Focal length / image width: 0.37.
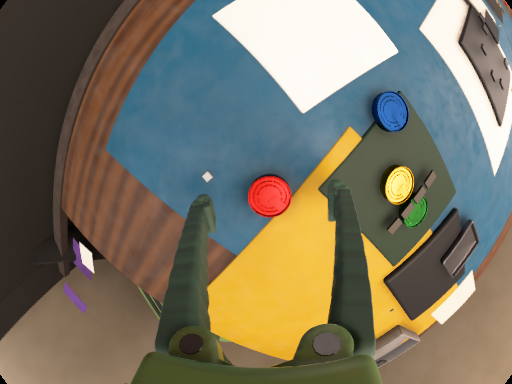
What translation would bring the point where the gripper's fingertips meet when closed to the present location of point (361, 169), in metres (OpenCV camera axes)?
(0.140, -0.046, 0.019)

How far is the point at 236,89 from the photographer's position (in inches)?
9.40

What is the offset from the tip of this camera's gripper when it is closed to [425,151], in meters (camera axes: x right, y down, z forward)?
(0.274, -0.082, -0.004)

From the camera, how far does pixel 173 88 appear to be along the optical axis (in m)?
0.243

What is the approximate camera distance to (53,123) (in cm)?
30.0

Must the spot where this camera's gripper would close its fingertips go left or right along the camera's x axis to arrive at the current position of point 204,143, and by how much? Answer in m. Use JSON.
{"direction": "left", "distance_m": 0.093}

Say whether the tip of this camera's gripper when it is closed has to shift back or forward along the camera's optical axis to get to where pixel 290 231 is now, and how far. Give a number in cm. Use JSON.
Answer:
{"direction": "forward", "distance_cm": 6.0}

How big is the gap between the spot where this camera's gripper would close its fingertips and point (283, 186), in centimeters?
4.1

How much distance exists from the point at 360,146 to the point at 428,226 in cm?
24.1

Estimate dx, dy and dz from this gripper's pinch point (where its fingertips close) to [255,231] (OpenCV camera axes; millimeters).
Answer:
(-18, 51, 68)

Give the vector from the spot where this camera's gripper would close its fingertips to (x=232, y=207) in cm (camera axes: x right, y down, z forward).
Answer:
(-5.4, 1.2, 5.9)

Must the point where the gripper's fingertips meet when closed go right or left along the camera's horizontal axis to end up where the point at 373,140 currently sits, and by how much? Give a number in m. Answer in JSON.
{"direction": "right", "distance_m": 0.157}

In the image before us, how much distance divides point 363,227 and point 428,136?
20.3 cm

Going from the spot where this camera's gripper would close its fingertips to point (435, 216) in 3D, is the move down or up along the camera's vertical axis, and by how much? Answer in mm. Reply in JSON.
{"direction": "down", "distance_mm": 37}

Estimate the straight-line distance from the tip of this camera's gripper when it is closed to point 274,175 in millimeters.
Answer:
50

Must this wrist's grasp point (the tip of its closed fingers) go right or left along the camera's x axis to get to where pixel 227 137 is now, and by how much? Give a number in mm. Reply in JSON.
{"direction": "left", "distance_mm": 58}

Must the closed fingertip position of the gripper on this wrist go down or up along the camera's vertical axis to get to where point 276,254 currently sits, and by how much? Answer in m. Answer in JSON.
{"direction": "down", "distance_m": 0.094}

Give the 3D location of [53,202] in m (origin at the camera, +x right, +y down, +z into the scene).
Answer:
(-0.763, 0.040, 0.418)

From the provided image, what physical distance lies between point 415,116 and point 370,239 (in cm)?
22.6

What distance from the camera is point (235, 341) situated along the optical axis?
41.4 cm
